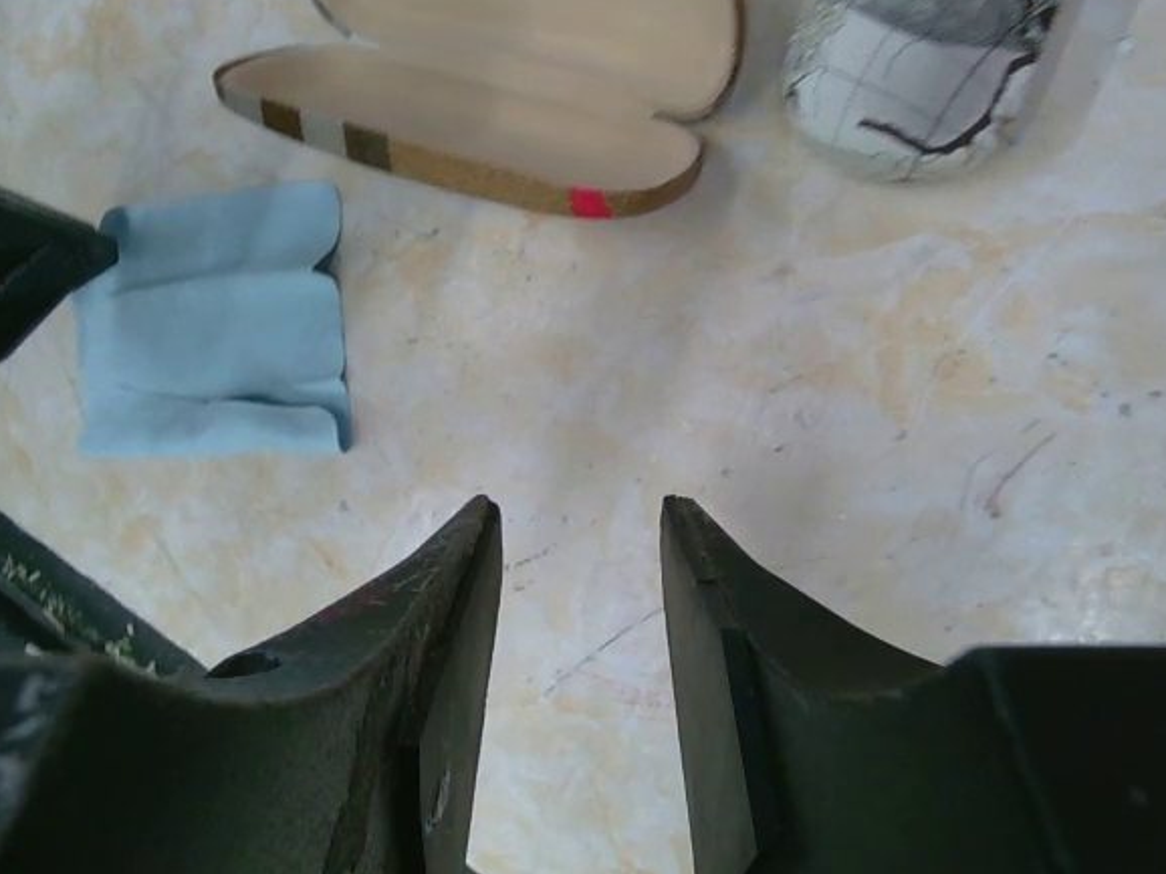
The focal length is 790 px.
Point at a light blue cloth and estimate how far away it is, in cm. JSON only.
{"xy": [212, 342], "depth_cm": 30.7}
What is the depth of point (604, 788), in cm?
24.5
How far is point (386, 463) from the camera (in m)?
0.277
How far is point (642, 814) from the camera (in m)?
0.240
